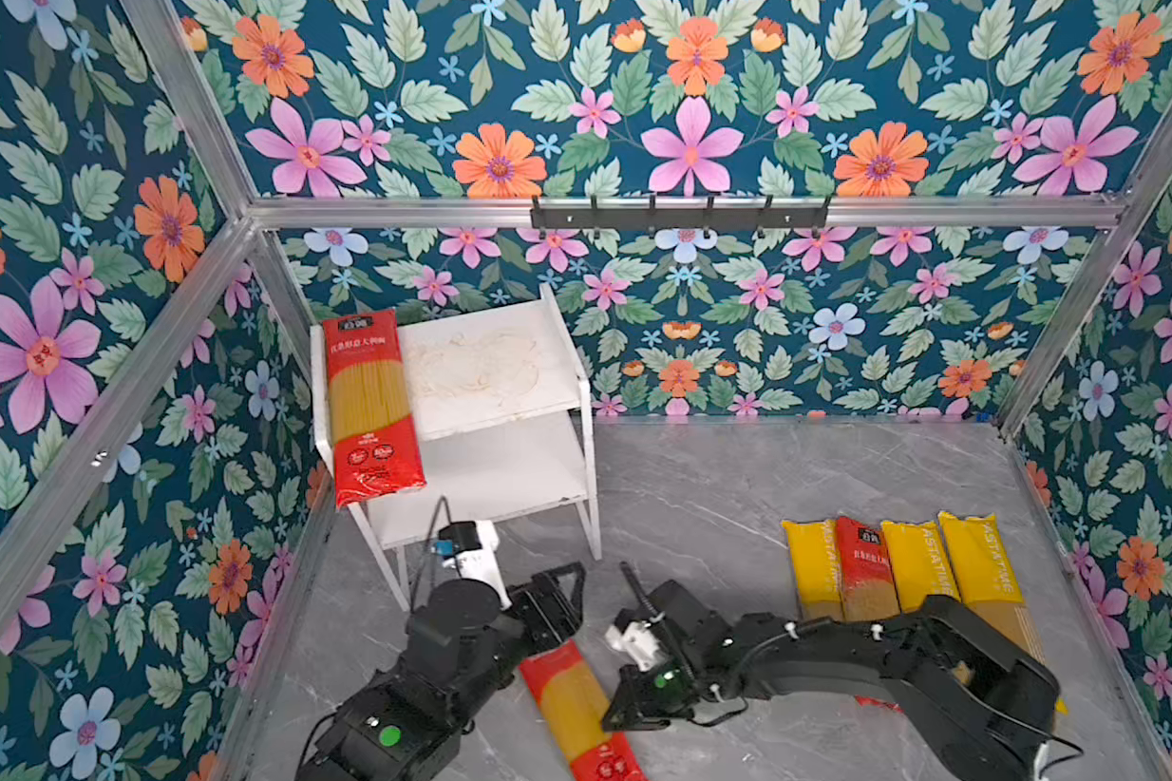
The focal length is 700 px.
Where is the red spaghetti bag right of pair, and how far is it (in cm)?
(374, 439), 72.1 cm
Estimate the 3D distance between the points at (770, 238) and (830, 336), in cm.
21.7
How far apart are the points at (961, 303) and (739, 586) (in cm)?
56.3
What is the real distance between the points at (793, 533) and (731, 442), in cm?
22.1
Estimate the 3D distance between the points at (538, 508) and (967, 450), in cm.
75.2
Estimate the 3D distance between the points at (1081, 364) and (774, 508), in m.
0.52
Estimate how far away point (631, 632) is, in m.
0.86
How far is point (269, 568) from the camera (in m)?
1.06
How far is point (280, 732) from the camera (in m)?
0.91
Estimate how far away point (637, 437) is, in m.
1.22
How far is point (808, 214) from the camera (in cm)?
92.7
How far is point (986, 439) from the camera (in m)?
1.22
